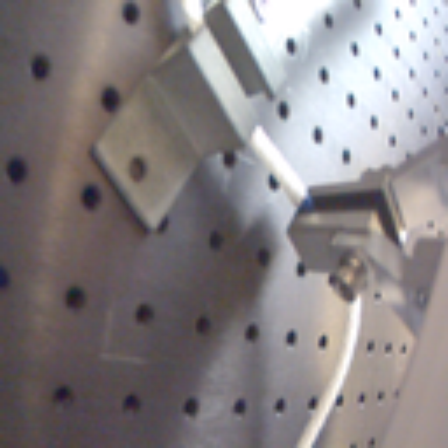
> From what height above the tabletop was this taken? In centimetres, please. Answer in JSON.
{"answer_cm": 11.4}
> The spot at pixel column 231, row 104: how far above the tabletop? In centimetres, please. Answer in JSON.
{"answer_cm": 2.9}
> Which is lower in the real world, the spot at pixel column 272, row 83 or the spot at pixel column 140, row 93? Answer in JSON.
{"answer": "spot at pixel column 140, row 93"}
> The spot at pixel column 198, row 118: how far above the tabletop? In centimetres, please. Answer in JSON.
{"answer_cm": 1.5}
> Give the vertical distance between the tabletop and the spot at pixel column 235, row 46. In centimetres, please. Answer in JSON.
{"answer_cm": 2.3}
